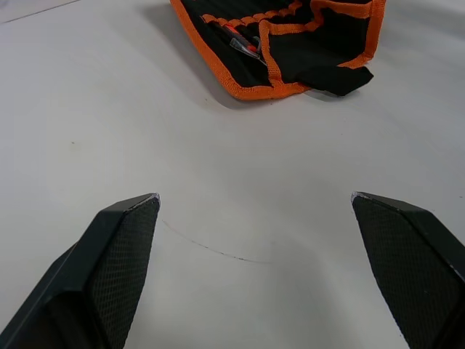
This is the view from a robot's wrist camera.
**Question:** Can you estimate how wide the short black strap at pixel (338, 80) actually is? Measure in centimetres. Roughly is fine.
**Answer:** Looks like 2 centimetres.

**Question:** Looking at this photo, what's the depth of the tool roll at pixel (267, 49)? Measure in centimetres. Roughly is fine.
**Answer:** The camera is 22 centimetres from the tool roll at pixel (267, 49).

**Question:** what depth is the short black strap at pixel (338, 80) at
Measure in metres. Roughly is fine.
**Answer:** Around 0.21 metres.

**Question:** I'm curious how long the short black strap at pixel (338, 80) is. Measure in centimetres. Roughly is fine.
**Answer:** Around 5 centimetres long.

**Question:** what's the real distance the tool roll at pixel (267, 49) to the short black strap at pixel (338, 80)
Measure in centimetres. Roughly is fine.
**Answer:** Best guess: 6 centimetres.

